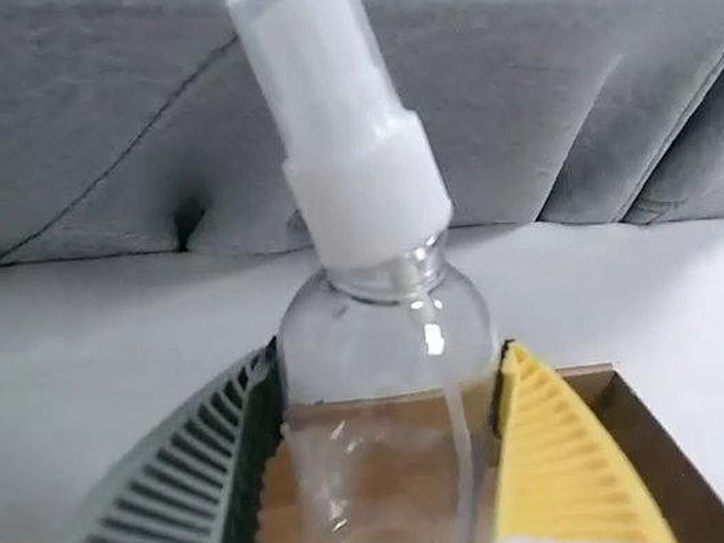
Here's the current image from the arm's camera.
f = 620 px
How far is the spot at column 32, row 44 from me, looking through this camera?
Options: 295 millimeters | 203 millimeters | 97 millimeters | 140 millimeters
203 millimeters
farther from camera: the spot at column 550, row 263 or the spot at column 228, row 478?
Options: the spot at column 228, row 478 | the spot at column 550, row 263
the spot at column 550, row 263
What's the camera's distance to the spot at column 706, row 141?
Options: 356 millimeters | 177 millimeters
356 millimeters
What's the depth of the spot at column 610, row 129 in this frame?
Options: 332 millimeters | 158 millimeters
332 millimeters
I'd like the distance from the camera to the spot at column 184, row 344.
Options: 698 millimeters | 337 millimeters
337 millimeters
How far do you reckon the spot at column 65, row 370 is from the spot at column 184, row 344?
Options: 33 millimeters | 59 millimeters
59 millimeters
